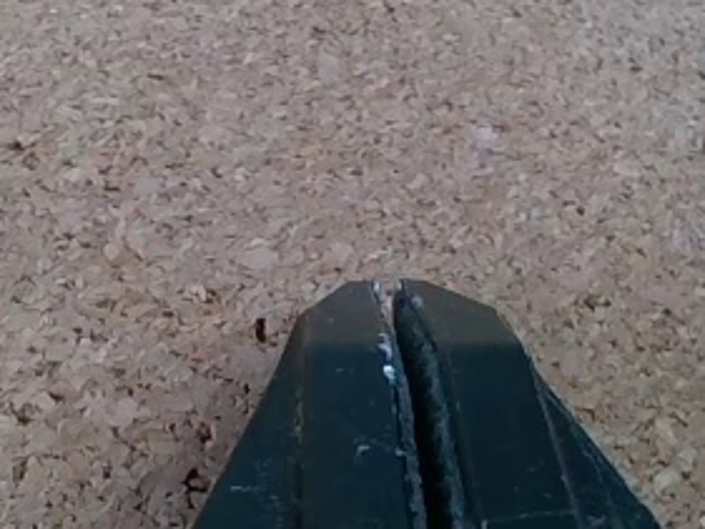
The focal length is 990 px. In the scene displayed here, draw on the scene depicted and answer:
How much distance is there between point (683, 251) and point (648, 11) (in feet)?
0.164

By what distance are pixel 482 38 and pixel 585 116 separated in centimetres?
2.0

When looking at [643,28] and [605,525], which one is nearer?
[605,525]

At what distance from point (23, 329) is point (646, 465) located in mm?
69

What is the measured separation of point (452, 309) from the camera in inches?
3.74

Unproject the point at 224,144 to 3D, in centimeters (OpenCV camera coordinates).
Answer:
(-1.7, -1.5, 12.6)

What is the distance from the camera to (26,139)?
12.0cm

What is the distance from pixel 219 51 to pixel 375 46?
0.90 inches

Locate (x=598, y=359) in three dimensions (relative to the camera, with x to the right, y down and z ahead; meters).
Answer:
(0.028, 0.011, 0.117)

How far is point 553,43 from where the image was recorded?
151mm

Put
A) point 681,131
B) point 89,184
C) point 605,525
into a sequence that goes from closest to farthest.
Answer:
point 605,525, point 89,184, point 681,131

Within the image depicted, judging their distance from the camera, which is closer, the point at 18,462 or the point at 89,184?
the point at 18,462

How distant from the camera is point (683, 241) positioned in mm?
132

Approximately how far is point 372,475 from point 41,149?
0.231ft

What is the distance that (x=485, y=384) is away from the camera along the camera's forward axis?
0.079m

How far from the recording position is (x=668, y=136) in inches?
5.64

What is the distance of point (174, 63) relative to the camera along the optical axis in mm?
133

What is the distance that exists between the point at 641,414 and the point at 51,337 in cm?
6.6

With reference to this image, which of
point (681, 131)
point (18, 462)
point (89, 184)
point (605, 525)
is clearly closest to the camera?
point (605, 525)

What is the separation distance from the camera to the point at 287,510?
0.069 meters

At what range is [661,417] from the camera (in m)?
0.114

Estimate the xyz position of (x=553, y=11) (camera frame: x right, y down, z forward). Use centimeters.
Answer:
(3.1, -4.0, 15.6)

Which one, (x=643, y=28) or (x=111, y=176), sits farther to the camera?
(x=643, y=28)
